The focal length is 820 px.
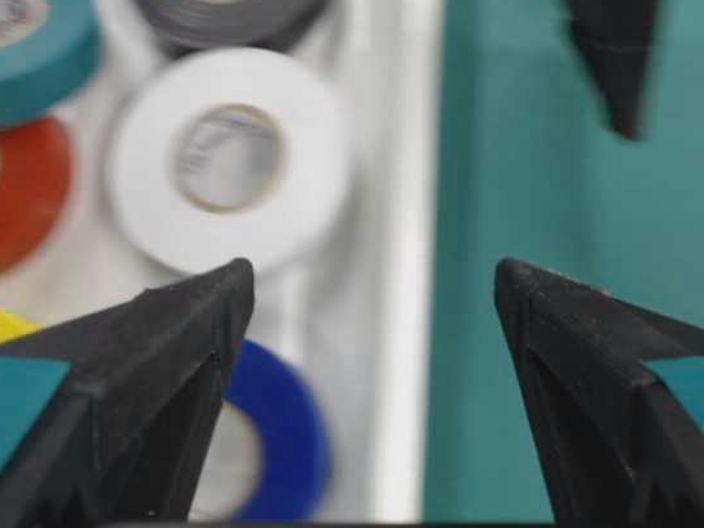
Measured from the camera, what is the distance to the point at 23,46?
25.0 cm

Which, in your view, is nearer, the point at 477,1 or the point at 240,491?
the point at 240,491

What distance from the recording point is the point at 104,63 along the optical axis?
11.27 inches

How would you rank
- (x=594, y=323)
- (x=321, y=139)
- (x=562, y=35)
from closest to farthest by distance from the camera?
(x=594, y=323) < (x=321, y=139) < (x=562, y=35)

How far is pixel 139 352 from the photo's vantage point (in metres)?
0.109

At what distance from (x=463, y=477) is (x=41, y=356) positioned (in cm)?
16.3

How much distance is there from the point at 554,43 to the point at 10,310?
201 mm

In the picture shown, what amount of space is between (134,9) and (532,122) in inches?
5.40

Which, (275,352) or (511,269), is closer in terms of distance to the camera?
(511,269)

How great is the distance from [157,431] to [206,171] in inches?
5.62

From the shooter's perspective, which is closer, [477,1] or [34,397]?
[34,397]

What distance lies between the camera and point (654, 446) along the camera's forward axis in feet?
0.303

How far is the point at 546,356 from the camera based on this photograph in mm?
133

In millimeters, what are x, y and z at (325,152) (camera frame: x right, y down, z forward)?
(-8, -34, 250)

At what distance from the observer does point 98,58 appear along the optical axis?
0.879 ft

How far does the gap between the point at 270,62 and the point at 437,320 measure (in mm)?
97

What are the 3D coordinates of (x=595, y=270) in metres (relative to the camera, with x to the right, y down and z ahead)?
(0.075, 0.002, 0.252)

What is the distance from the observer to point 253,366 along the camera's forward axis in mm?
237

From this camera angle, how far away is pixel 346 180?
0.815 feet

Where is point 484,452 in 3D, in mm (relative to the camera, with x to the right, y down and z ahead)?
(39, 56, 244)

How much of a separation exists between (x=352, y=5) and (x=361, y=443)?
14.8 cm

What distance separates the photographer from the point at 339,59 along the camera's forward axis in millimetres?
277

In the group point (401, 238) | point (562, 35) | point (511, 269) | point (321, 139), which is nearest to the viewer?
point (511, 269)
